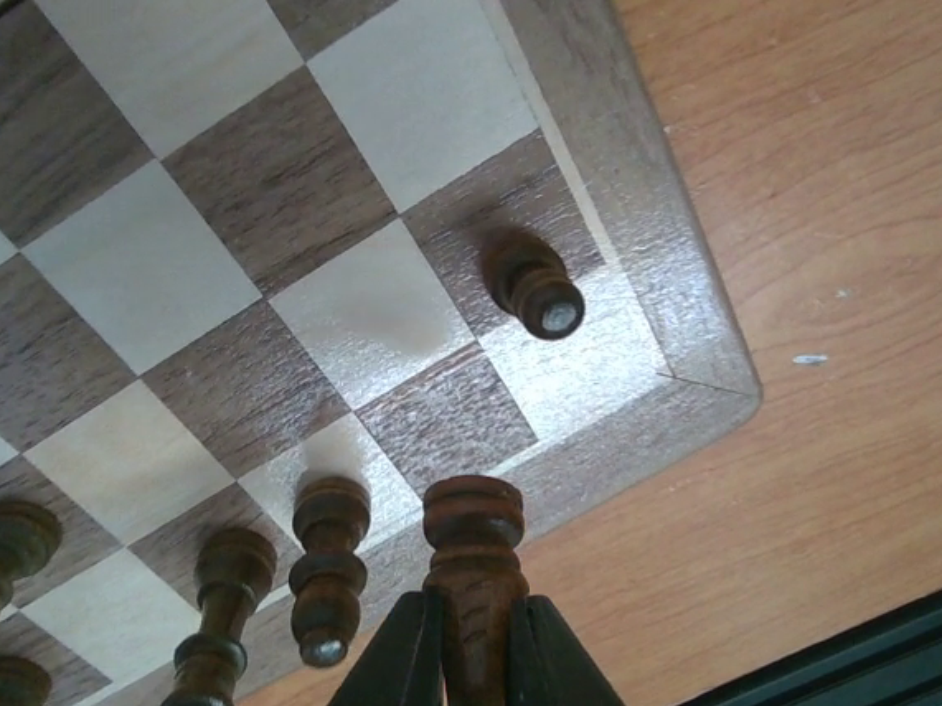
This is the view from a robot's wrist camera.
The dark brown pawn at x=332, y=512 to the dark turned chessman at x=5, y=693, how far in metres? No need to be exact. Format: JSON

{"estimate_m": 0.09}

Compared to 0.035m, is the dark brown pawn at x=332, y=512 wider? Format: JSON

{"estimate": false}

How far off is the dark brown pawn at x=332, y=512 from whoever took this picture in metres? No need to be exact. Format: JSON

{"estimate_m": 0.14}

